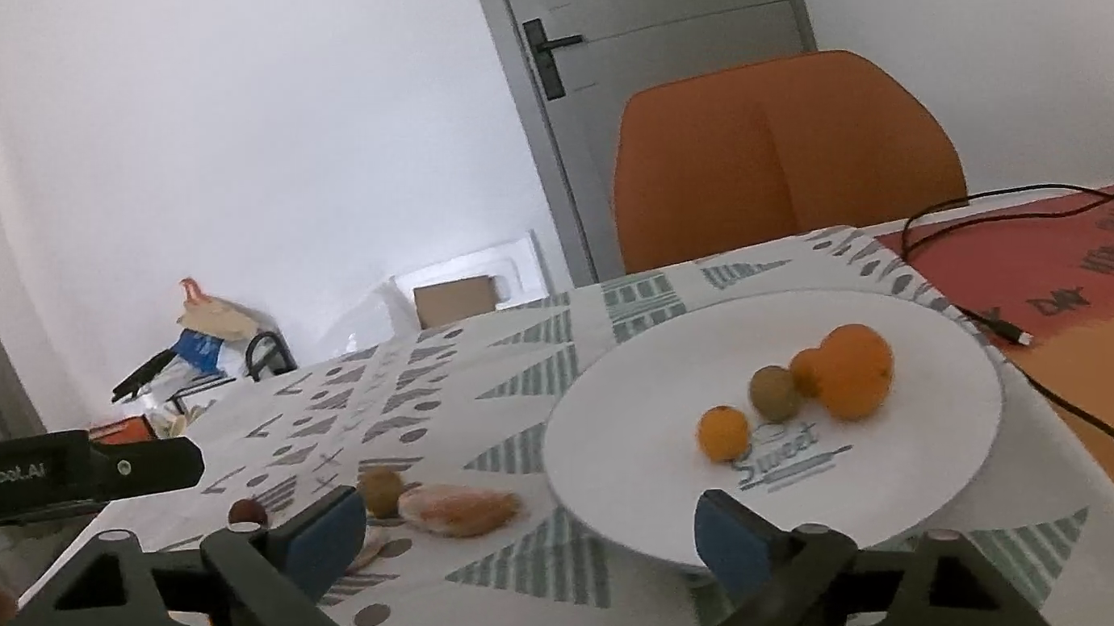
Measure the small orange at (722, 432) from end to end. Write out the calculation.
Real span ~ 2.5 cm
Endpoints: (722, 406), (722, 462)
Span in the image = 462 - 406 = 56 px
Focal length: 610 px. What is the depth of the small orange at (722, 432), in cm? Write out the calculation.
Depth = focal length * real span / span in the image = 610 * 2.5 / 56 = 27.2 cm
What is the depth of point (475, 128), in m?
1.610
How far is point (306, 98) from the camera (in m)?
1.600
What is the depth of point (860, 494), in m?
0.207
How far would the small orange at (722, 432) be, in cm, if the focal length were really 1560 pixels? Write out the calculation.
Depth = focal length * real span / span in the image = 1560 * 2.5 / 56 = 69.6 cm
